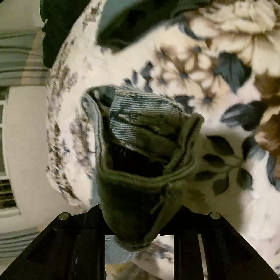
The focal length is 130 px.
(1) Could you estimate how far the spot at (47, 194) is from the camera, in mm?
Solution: 1049 millimetres
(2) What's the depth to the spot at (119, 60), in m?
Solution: 0.246 metres
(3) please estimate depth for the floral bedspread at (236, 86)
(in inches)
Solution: 4.3 inches
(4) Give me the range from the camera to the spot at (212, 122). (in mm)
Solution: 135 millimetres
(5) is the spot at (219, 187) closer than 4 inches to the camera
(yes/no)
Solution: No
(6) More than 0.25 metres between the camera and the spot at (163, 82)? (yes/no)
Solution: No
